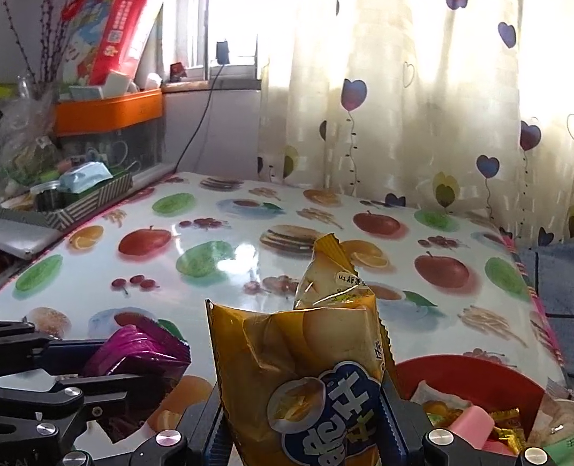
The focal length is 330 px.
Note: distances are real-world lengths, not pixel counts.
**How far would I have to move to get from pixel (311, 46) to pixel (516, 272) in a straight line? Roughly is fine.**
0.53 meters.

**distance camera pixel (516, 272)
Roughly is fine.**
0.43 meters.

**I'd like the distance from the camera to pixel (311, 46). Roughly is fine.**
0.55 meters.

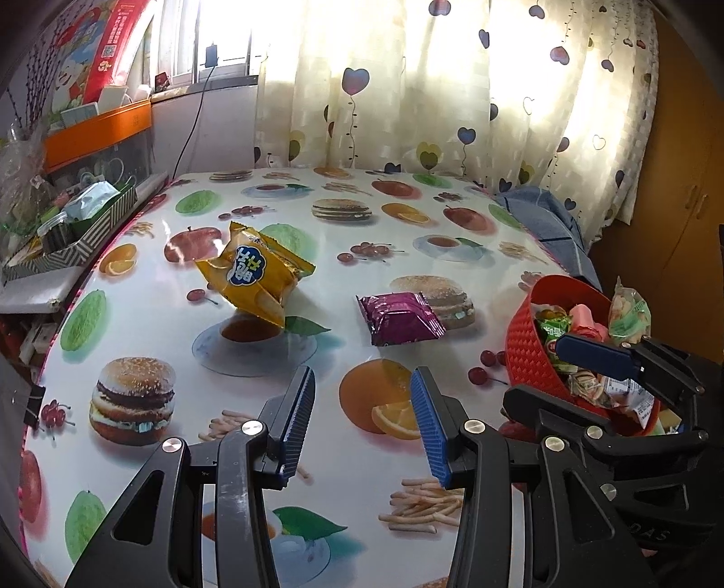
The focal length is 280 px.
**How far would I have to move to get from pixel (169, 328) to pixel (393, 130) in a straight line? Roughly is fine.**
0.57 meters.

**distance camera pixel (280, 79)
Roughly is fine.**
0.43 meters.

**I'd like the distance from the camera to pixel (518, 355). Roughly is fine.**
0.22 meters.

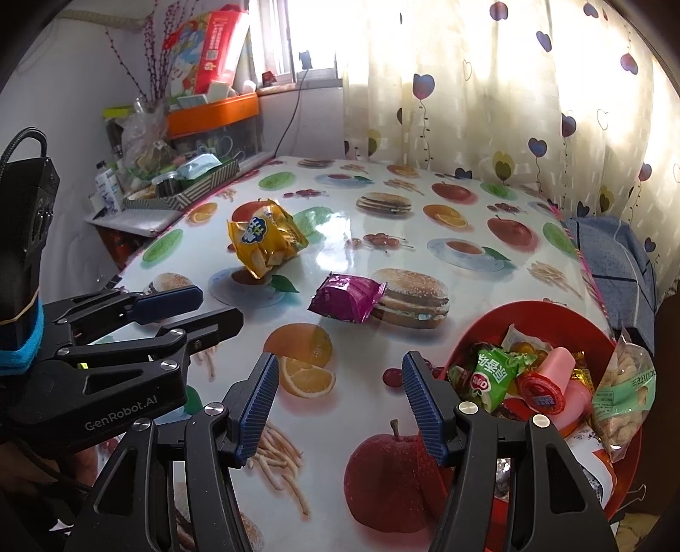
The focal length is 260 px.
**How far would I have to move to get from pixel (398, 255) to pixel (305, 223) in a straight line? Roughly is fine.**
0.15 meters.

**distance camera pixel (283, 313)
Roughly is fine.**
0.26 meters.

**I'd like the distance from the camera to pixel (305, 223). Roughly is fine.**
0.38 meters.

